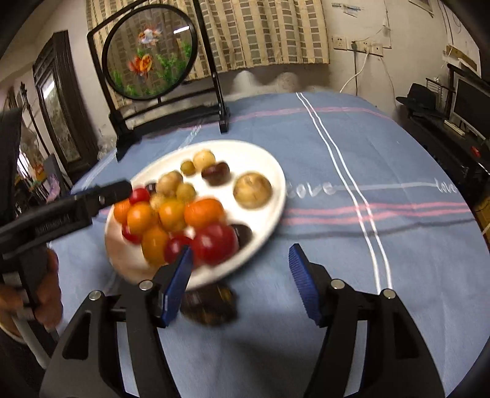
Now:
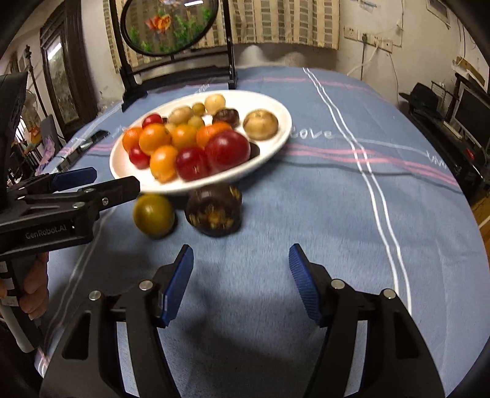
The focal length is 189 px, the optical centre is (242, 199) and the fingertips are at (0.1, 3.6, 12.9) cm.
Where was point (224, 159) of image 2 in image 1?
[210, 258]
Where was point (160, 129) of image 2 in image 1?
[146, 211]
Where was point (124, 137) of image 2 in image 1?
[115, 209]
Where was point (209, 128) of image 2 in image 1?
[195, 206]
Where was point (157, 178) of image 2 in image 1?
[151, 263]
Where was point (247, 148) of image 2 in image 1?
[234, 242]
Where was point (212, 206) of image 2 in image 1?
[203, 309]
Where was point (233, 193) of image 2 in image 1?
[223, 294]
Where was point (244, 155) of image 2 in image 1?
[232, 250]
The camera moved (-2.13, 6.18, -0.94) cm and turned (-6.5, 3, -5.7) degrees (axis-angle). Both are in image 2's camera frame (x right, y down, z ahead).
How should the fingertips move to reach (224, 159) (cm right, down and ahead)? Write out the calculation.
Match in image 1: (210, 258)
Lens distortion: small
Without the rotation = (210, 258) rotated by (6.5, -3, 5.7) degrees = (196, 232)
Disparity in y = 232 − 159 = 73 px
Pixels from centre = 232 − 199 = 33 px
Depth = (focal length × move down − pixels from centre × move ahead) / disparity = (189 × 6.18 − 33 × (-0.94)) / 73 = (1168.02 − (-31.02)) / 73 = 1199.04 / 73 = 16.4 cm
Right of the camera ≈ -1.7 cm
Down from the camera ≈ -3.6 cm
Offset = (right, down, depth) − fingertips = (-1.7, -3.6, 16.4) − (0.1, 3.6, 12.9) = (-1.8, -7.2, 3.5) cm
Would closing now pinch that exact spot? no
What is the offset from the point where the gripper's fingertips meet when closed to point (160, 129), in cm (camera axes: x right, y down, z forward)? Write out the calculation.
Match in image 1: (146, 211)
Lens distortion: too large to triangulate
Depth by eye ≈ 19.2 cm
Right of the camera ≈ -9.5 cm
Down from the camera ≈ -8.1 cm
Offset = (right, down, depth) − fingertips = (-9.5, -8.1, 19.2) − (0.1, 3.6, 12.9) = (-9.6, -11.7, 6.3) cm
Would closing now pinch that exact spot? no
